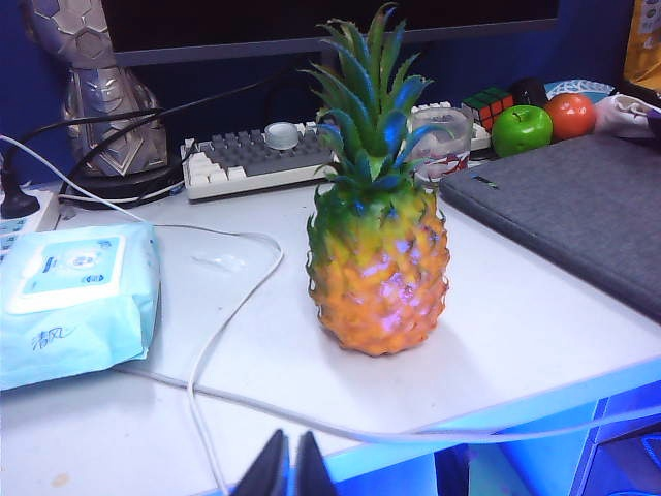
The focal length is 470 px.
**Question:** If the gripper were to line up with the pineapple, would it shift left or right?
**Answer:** right

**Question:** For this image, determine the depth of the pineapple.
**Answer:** 30 cm

